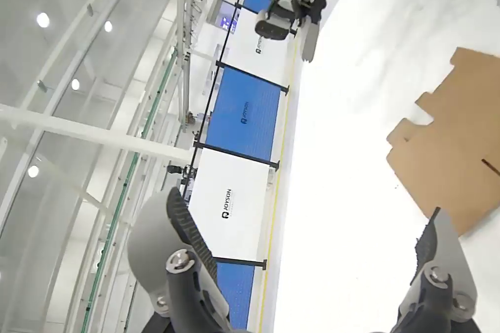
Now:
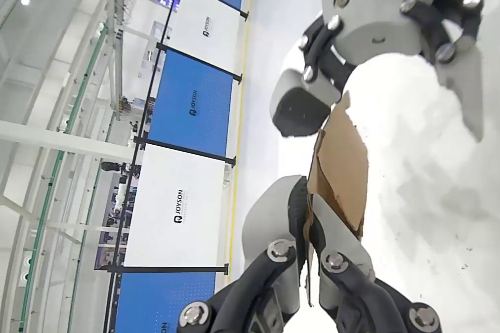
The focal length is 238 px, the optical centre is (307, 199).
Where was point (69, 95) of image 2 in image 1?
[144, 110]
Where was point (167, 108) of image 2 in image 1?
[222, 118]
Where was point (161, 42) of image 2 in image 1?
[220, 60]
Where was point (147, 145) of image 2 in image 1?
[204, 149]
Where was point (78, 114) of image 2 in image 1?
[151, 126]
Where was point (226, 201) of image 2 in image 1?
[269, 202]
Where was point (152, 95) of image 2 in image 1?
[210, 108]
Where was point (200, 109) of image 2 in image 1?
[250, 118]
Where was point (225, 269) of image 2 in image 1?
[263, 264]
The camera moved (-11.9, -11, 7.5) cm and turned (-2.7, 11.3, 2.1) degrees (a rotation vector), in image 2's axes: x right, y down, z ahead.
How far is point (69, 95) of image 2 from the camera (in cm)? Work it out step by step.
Match in image 1: (144, 110)
Lens distortion: too large to triangulate
Depth: about 409.2 cm
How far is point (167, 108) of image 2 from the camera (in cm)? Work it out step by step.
Match in image 1: (222, 118)
Lens distortion: small
Corrected for the turn = (222, 118) rotated by (2.7, -11.3, -2.1) degrees = (158, 101)
Shift in x = 158 - 167 = -9 px, too small to triangulate
Depth: about 293.6 cm
